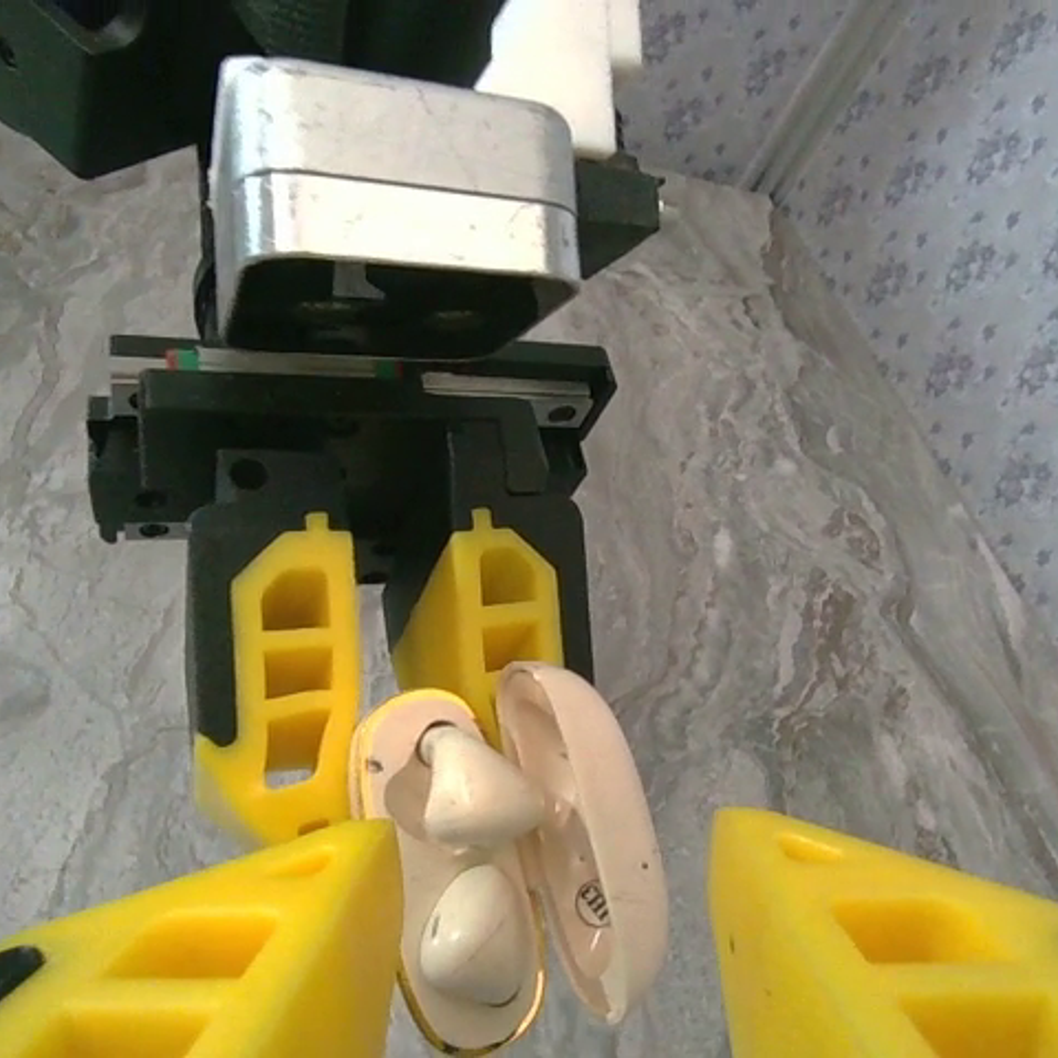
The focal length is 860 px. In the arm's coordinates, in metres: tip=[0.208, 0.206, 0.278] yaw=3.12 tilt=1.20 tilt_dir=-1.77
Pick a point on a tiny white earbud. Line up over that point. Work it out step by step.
Tiny white earbud: at (472, 957)
Spot straight below the gripper: (444, 943)
Gap right in the picture ≈ 0.005 m
Gap up in the picture ≈ -0.001 m
Picture right, in the arm's axes = (cos(yaw), sin(yaw)) = (cos(3.12), sin(3.12)) = (-1.000, 0.022)
Picture up, in the arm's axes = (-sin(yaw), cos(yaw)) = (-0.022, -1.000)
Move = gap right × picture right + gap up × picture up = 0.005 × (-1.000, 0.022) + (-0.001) × (-0.022, -1.000) = (-0.005, 0.001) m
Target = tip + move = (0.208, 0.206) + (-0.005, 0.001) = (0.203, 0.207) m
Length of the move = √((-0.005)² + 0.001²) = 0.005 m
Lined up to begin with (within 0.02 m)? 0.005 < 0.02, so yes
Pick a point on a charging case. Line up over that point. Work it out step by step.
Charging case: at (585, 871)
Spot straight below the gripper: (444, 943)
Gap right in the picture ≈ 0.017 m
Gap up in the picture ≈ 0.008 m
Picture right, in the arm's axes = (cos(yaw), sin(yaw)) = (cos(3.12), sin(3.12)) = (-1.000, 0.022)
Picture up, in the arm's axes = (-sin(yaw), cos(yaw)) = (-0.022, -1.000)
Move = gap right × picture right + gap up × picture up = 0.017 × (-1.000, 0.022) + 0.008 × (-0.022, -1.000) = (-0.017, -0.008) m
Target = tip + move = (0.208, 0.206) + (-0.017, -0.008) = (0.191, 0.198) m
Length of the move = √((-0.017)² + (-0.008)²) = 0.019 m
Lined up to begin with (within 0.02 m)? 0.019 < 0.02, so yes
